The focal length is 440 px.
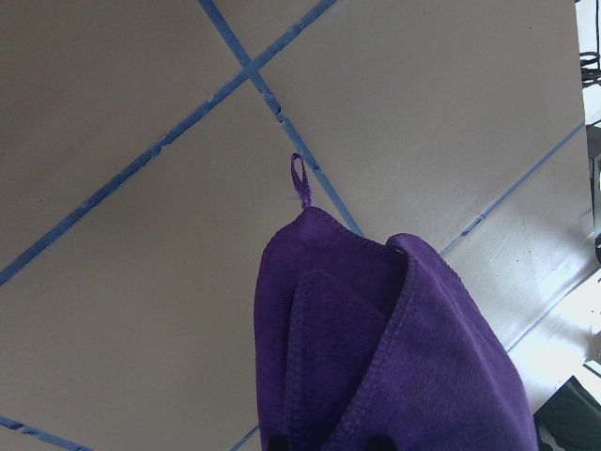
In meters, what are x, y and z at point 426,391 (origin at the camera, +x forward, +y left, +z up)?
(0.174, -0.050, -0.065)

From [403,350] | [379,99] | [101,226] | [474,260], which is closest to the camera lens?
[403,350]

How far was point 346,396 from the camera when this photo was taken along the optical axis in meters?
0.170

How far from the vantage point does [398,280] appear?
211 mm

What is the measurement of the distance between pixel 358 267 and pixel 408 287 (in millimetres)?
28

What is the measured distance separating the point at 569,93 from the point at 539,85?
7.8 centimetres

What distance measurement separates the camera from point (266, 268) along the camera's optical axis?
216 mm

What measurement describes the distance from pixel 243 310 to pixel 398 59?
1.073 ft

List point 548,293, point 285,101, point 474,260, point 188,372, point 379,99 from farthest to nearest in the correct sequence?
point 548,293
point 474,260
point 188,372
point 379,99
point 285,101

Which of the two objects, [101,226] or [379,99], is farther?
[379,99]

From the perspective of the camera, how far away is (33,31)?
0.996ft

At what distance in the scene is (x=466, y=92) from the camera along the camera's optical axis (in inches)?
20.94

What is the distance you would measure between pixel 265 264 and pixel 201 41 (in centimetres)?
23.2

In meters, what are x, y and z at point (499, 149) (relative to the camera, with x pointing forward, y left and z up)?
(0.610, -0.277, 0.109)

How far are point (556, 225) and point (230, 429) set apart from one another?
649 mm

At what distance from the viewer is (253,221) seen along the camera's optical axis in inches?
18.24

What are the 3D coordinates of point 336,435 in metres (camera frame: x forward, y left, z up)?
(0.156, -0.013, -0.074)

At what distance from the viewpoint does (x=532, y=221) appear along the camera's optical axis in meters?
0.737

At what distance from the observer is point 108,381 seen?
46.3cm

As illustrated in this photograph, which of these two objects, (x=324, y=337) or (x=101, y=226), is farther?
(x=101, y=226)

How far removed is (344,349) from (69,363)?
361mm

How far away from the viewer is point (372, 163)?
1.671ft
